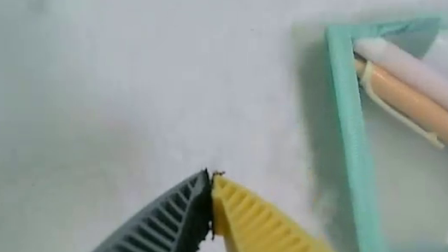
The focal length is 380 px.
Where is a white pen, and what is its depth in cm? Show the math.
Location: (443, 91)
Edges: (430, 98), (445, 75)
Apparent size = sqrt((445 - 430)**2 + (98 - 75)**2) = 27 px
Real size ~ 1.2 cm
Distance from the camera = focal length * real size / apparent size = 380 * 1.2 / 27 = 16.9 cm
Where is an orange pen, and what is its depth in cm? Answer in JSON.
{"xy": [416, 125], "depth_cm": 18.2}
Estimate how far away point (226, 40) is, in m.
0.208
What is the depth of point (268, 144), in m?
0.203
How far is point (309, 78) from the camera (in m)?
0.202
